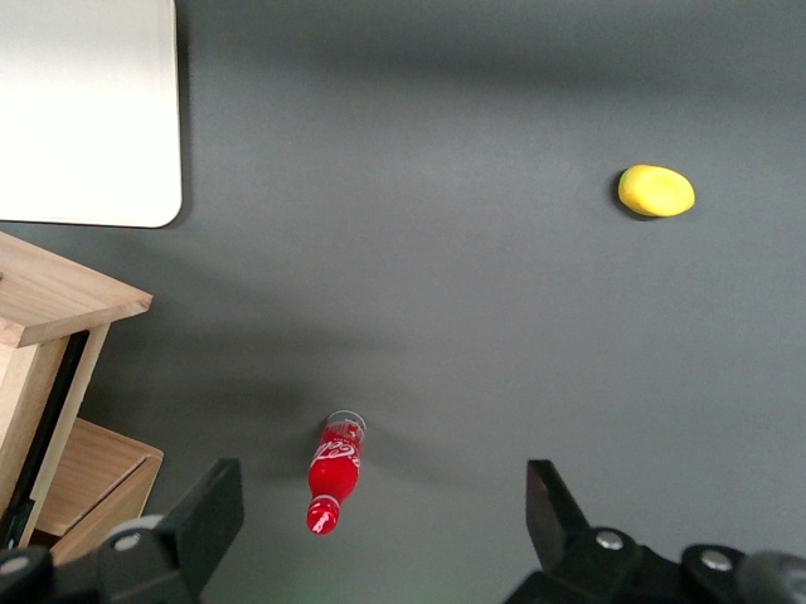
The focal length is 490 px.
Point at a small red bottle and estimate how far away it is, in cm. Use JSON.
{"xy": [335, 476], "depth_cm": 48.5}
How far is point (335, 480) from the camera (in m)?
0.481
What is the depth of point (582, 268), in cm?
58.5
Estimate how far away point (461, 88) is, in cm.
54.4
